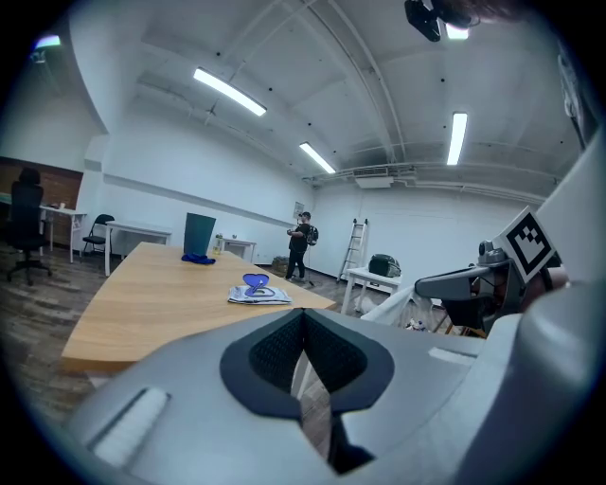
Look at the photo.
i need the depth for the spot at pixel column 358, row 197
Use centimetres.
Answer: ~414.6 centimetres
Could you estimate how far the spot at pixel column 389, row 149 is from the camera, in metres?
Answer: ~2.616 metres
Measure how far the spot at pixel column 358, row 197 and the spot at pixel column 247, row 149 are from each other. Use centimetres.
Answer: ~339.4 centimetres
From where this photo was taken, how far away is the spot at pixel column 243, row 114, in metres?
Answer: ~2.228 metres
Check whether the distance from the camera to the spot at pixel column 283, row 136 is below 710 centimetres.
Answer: yes
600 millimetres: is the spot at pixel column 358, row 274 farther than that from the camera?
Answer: yes
